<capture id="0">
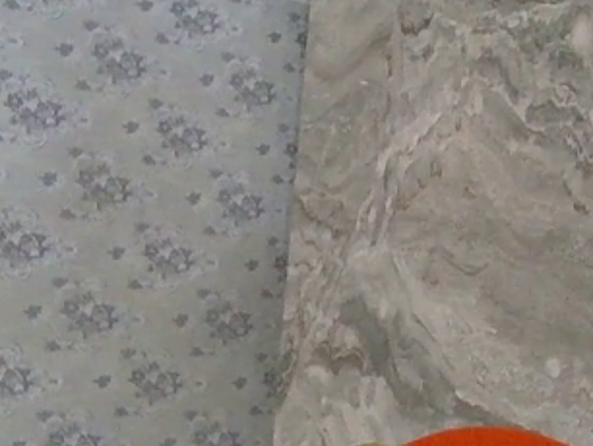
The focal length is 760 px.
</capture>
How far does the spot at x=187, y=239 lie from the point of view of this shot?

The camera sees the spot at x=187, y=239 at a depth of 73.8 centimeters.

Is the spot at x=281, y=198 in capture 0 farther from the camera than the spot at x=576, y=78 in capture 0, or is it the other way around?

Given the spot at x=281, y=198 in capture 0 and the spot at x=576, y=78 in capture 0, the farther one from the lens is the spot at x=281, y=198 in capture 0.

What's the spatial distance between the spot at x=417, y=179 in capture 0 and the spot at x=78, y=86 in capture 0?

Going straight from the spot at x=417, y=179 in capture 0 to the spot at x=78, y=86 in capture 0 covers 34.8 centimeters.

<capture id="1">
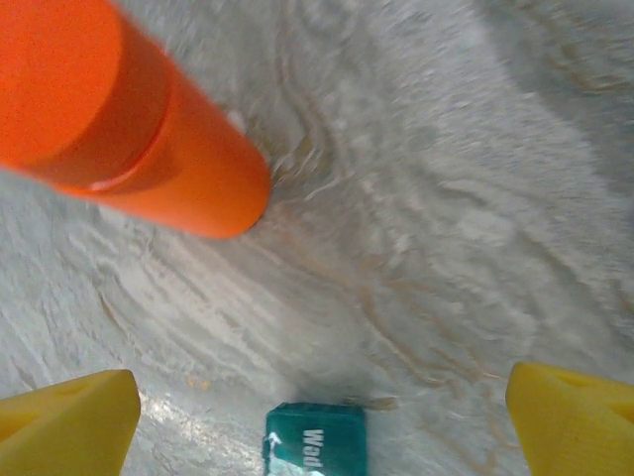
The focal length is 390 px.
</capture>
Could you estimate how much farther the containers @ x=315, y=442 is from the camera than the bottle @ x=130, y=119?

The containers @ x=315, y=442 are more remote from the camera than the bottle @ x=130, y=119 by 5.3 centimeters.

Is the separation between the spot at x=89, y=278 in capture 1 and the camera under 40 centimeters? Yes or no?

yes

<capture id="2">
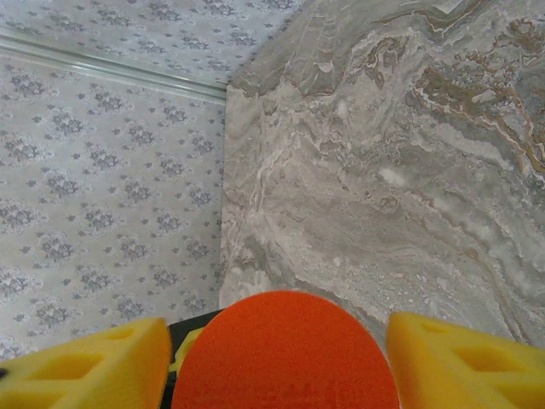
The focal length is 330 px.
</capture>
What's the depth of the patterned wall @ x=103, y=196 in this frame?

From the viewpoint of this photo, the patterned wall @ x=103, y=196 is 63.8 centimeters away.

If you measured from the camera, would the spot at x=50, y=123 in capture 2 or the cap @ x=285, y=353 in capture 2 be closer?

Of the spot at x=50, y=123 in capture 2 and the cap @ x=285, y=353 in capture 2, the one in front from the camera's view is the cap @ x=285, y=353 in capture 2.

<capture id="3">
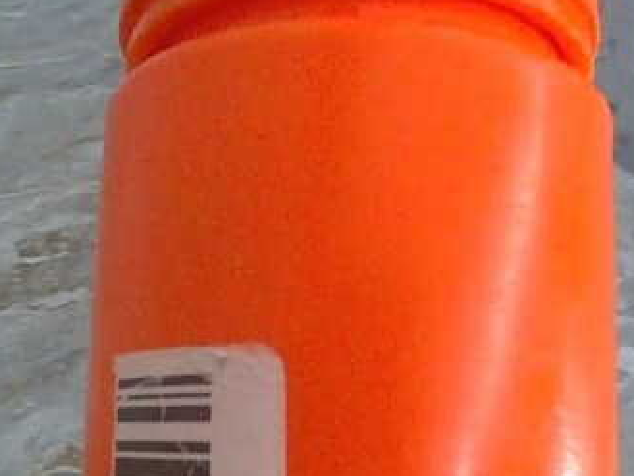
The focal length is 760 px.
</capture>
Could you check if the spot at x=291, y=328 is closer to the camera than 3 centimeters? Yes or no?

no

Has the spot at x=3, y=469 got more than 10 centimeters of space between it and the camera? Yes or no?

yes

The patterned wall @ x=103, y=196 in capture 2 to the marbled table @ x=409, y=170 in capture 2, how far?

The Euclidean distance from the patterned wall @ x=103, y=196 in capture 2 to the marbled table @ x=409, y=170 in capture 2 measures 56.5 centimeters.

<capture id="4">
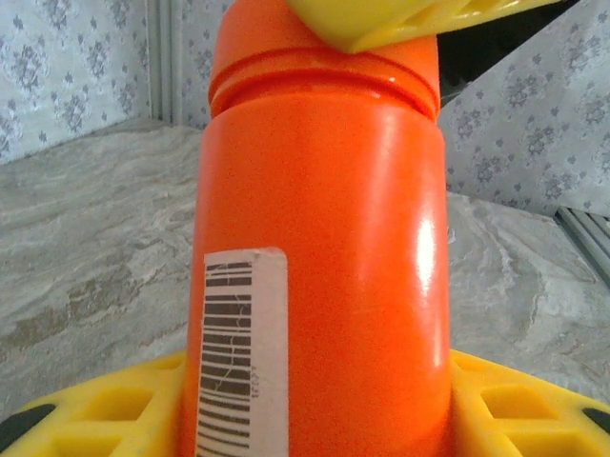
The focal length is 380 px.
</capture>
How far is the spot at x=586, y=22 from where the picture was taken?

The depth of the spot at x=586, y=22 is 51.9 centimeters.

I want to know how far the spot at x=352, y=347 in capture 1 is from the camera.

From the lens, the spot at x=352, y=347 in capture 1 is about 17.3 centimeters away.

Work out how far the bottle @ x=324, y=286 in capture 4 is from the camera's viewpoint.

The bottle @ x=324, y=286 in capture 4 is at a depth of 5.5 centimeters.

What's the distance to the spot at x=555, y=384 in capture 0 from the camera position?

The spot at x=555, y=384 in capture 0 lies at roughly 37.0 centimeters from the camera.

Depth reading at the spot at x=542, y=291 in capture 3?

The camera is separated from the spot at x=542, y=291 in capture 3 by 6.0 centimeters.

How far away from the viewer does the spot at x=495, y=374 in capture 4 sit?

The spot at x=495, y=374 in capture 4 sits 7.8 centimeters from the camera.

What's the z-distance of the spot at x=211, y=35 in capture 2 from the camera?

The distance between the camera and the spot at x=211, y=35 in capture 2 comes out to 55.8 centimeters.

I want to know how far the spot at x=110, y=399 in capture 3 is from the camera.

Seen from the camera, the spot at x=110, y=399 in capture 3 lies at a depth of 6.1 centimeters.

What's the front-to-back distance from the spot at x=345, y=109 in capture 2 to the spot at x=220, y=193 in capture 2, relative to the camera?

Along the viewing axis, the spot at x=220, y=193 in capture 2 lies beyond the spot at x=345, y=109 in capture 2 by 38.0 centimeters.

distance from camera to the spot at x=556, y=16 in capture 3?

From where the picture was taken, the spot at x=556, y=16 in capture 3 is about 6.8 centimeters away.

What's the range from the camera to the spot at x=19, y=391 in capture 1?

Seen from the camera, the spot at x=19, y=391 in capture 1 lies at a depth of 20.0 centimeters.

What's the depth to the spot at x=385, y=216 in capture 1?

The depth of the spot at x=385, y=216 in capture 1 is 17.9 centimeters.

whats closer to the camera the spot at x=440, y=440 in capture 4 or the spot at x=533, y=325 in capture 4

From the camera's viewpoint, the closer of the spot at x=440, y=440 in capture 4 and the spot at x=533, y=325 in capture 4 is the spot at x=440, y=440 in capture 4.

